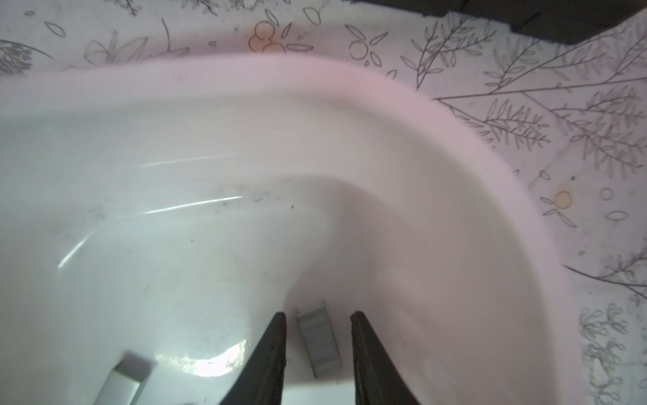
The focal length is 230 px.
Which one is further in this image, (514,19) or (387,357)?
(514,19)

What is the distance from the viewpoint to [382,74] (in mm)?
101

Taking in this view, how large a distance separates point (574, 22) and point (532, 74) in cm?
1.9

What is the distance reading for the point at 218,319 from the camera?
9.6 cm

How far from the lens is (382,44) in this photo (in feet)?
0.332

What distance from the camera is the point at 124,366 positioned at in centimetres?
9.2

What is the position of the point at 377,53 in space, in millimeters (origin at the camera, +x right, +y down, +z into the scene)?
(26, -60, 101)

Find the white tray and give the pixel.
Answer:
[315, 82]

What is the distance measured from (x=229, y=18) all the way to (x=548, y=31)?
13.8 cm

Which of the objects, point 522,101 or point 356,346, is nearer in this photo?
point 356,346

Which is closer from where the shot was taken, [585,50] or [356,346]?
[356,346]

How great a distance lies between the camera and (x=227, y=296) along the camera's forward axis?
0.314 ft

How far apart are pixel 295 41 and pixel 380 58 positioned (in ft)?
0.126

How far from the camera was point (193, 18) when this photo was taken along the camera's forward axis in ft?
0.315

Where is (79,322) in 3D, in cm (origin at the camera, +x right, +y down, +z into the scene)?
(-9.6, 4.7, 9.0)

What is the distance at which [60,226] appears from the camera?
87 millimetres

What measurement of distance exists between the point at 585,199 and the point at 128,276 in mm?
207

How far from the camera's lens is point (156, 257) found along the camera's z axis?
0.092 meters
